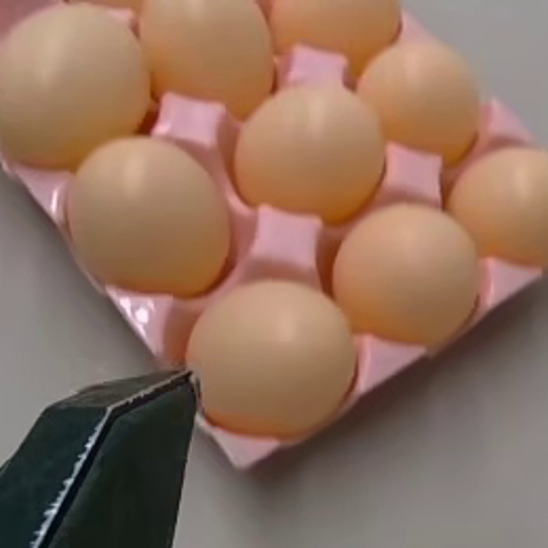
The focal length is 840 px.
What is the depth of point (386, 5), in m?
0.27
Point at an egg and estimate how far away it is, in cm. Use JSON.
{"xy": [272, 346], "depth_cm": 19.6}
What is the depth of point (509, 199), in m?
0.23
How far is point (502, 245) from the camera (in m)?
0.23
